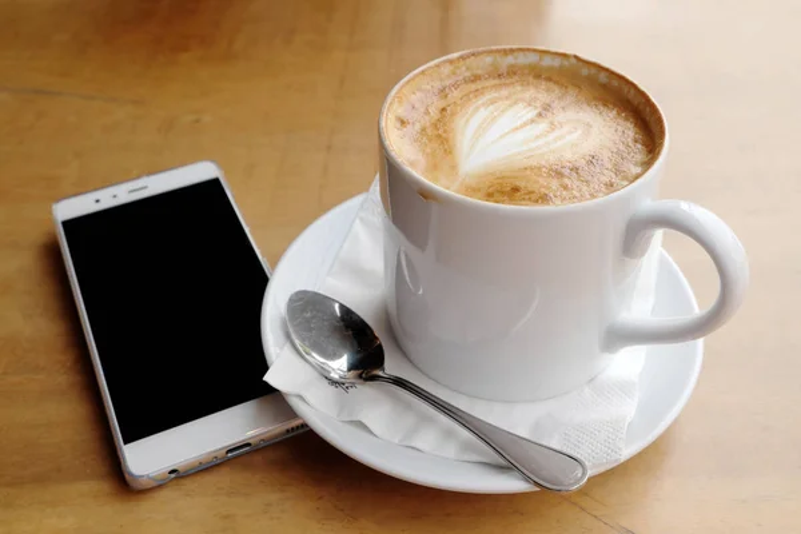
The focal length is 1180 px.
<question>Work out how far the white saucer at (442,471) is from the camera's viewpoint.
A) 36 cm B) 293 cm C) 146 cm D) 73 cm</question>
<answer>A)</answer>
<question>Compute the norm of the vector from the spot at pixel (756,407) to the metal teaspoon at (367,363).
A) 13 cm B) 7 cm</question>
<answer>A)</answer>
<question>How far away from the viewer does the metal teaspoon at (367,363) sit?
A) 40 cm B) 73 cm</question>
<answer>A)</answer>
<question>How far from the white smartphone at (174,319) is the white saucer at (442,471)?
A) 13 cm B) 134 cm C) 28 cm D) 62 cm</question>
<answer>A)</answer>
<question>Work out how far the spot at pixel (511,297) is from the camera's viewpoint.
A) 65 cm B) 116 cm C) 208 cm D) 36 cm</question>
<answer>D)</answer>
